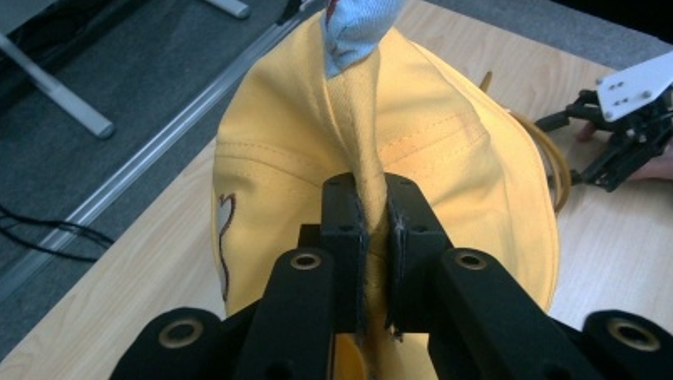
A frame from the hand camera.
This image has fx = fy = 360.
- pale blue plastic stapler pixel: not in the image
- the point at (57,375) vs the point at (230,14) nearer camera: the point at (57,375)
